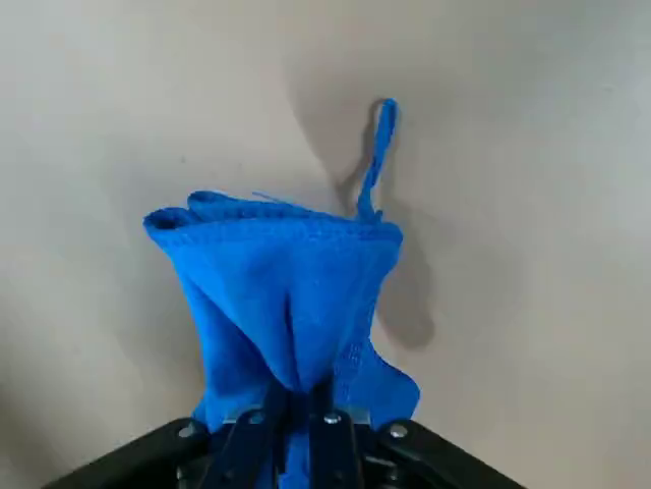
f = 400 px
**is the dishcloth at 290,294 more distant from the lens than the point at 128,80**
no

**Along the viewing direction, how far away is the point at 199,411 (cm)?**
15.3 centimeters

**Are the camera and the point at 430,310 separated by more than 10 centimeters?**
yes

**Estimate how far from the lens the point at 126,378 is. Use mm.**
279 millimeters

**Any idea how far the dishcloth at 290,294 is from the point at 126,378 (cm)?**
21.2 centimeters

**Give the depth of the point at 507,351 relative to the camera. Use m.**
0.241 meters

